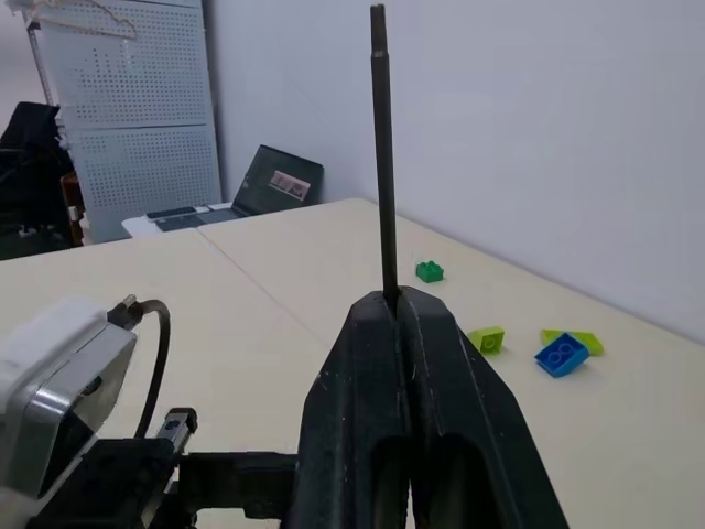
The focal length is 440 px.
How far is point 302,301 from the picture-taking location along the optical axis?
0.59 metres

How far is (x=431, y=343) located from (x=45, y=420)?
0.10 metres

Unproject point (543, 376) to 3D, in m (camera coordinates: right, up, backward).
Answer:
(0.215, -0.118, -0.459)

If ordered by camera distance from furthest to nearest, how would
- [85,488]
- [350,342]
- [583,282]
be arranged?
[583,282] > [85,488] > [350,342]

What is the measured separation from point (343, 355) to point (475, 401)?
22 millimetres

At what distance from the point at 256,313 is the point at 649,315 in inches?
20.56

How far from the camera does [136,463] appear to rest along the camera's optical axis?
15.8 centimetres

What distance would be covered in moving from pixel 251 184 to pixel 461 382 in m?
1.41

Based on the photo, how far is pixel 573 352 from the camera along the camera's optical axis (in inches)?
18.22

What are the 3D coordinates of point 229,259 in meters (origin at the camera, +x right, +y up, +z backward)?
(-0.182, 0.010, -0.705)

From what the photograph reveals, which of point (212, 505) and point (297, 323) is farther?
point (297, 323)

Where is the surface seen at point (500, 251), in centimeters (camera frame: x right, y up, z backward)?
(27.4, 2.5, -74.8)

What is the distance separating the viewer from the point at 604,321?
22.27 inches

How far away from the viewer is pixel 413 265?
2.308 ft

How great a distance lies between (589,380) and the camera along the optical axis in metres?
0.46

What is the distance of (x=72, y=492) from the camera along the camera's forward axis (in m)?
0.14

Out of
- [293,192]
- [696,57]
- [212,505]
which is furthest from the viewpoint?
[293,192]

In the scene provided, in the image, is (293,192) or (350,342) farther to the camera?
(293,192)

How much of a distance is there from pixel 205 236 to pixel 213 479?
663 millimetres

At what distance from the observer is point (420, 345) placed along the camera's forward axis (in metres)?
0.07

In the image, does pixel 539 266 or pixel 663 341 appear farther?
pixel 539 266

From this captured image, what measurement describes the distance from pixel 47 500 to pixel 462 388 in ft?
0.44

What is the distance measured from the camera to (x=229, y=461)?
0.568 feet
